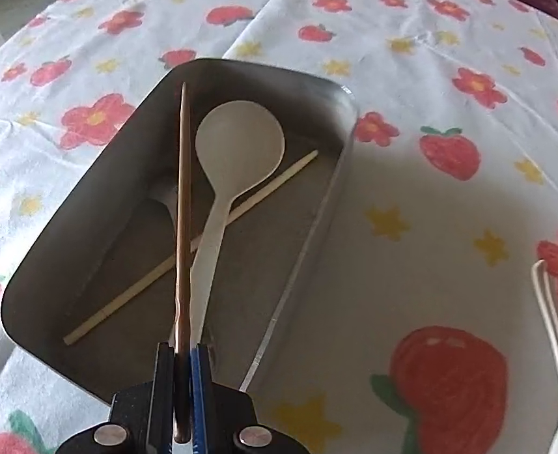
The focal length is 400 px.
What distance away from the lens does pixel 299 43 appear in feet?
1.166

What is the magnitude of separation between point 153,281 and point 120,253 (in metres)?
0.031

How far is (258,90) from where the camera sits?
255 mm

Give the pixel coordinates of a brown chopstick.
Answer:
(182, 210)

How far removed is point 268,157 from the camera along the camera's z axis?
9.69 inches

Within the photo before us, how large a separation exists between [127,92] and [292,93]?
0.160 metres

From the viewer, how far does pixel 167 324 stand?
204 millimetres

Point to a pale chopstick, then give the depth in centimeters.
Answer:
(249,204), 24.5 centimeters

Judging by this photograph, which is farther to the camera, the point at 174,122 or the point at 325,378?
the point at 174,122

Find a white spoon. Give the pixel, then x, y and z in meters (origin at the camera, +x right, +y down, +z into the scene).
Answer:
(236, 145), at (-0.025, -0.050, 0.242)

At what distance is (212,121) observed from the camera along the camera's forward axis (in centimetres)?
24.8

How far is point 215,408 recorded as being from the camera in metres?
0.086

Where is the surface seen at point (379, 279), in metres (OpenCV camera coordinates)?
(0.057, 0.028, 0.221)

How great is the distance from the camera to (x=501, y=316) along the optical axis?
209 millimetres

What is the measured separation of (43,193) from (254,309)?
0.179 metres

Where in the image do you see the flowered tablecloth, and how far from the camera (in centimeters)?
(445, 34), 37.8 centimeters

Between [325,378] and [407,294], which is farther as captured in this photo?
[407,294]

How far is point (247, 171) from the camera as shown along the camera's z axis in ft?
0.789

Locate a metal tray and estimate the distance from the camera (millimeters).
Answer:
[321,223], 189 millimeters

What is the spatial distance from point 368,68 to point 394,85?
31 mm

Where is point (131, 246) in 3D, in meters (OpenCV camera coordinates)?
(-0.089, 0.011, 0.230)
